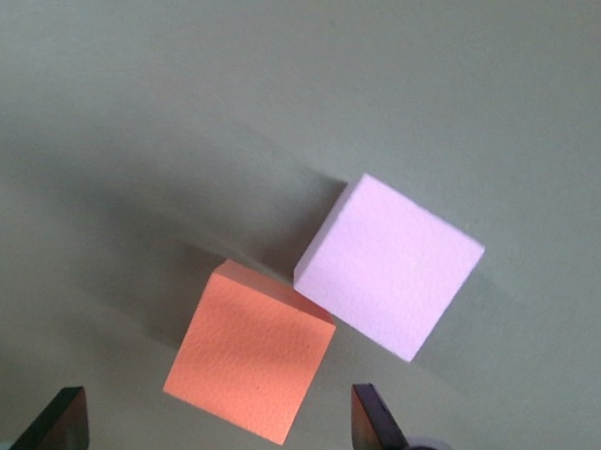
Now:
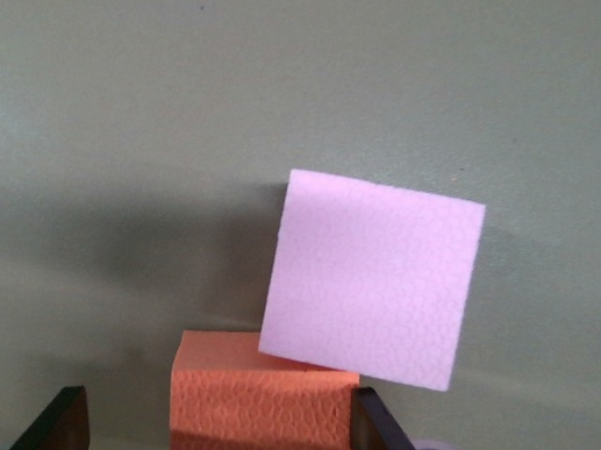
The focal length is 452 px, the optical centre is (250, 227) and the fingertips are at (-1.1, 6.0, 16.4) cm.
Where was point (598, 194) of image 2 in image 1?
[565, 276]
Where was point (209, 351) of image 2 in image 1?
[241, 274]
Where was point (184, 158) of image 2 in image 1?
[274, 133]
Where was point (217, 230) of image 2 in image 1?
[279, 196]
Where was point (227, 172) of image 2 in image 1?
[302, 156]
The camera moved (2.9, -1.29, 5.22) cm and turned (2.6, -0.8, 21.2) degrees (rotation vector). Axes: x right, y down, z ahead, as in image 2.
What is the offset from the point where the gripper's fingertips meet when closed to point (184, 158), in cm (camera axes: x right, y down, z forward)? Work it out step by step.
Match in image 1: (274, 133)
Lens distortion: small
Without the rotation = (274, 133) rotated by (-2.6, 0.8, -21.2) degrees = (248, 150)
Disparity in x = 248 − 184 = 64 px
Pixels from centre = 248 − 250 = -2 px
Depth = (focal length × move right − pixels from centre × move ahead) / disparity = (452 × 2.9 − (-2) × 5.22) / 64 = (1310.8 − (-10.44)) / 64 = 1321.24 / 64 = 20.6 cm
Right of the camera = (x − centre x) × depth / focal length = (184 − 250) × 20.6 / 452 = -3.0 cm
Down from the camera = (y − centre y) × depth / focal length = (158 − 227) × 20.6 / 452 = -3.1 cm
From the fingertips = (right, down, depth) − fingertips = (-3.0, -3.1, 20.6) − (-1.1, 6.0, 16.4) = (-1.9, -9.1, 4.2) cm
Between the fingers? no
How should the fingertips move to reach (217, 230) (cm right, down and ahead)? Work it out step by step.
Match in image 1: (279, 196)
Lens distortion: small
Without the rotation = (279, 196) rotated by (-2.6, 0.8, -21.2) degrees = (276, 207)
Disparity in x = 276 − 217 = 59 px
Pixels from centre = 276 − 250 = 26 px
Depth = (focal length × move right − pixels from centre × move ahead) / disparity = (452 × 2.9 − 26 × 5.22) / 59 = (1310.8 − 135.72) / 59 = 1175.08 / 59 = 19.9 cm
Right of the camera = (x − centre x) × depth / focal length = (217 − 250) × 19.9 / 452 = -1.5 cm
Down from the camera = (y − centre y) × depth / focal length = (230 − 227) × 19.9 / 452 = 0.1 cm
From the fingertips = (right, down, depth) − fingertips = (-1.5, 0.1, 19.9) − (-1.1, 6.0, 16.4) = (-0.4, -5.9, 3.5) cm
Between the fingers? no
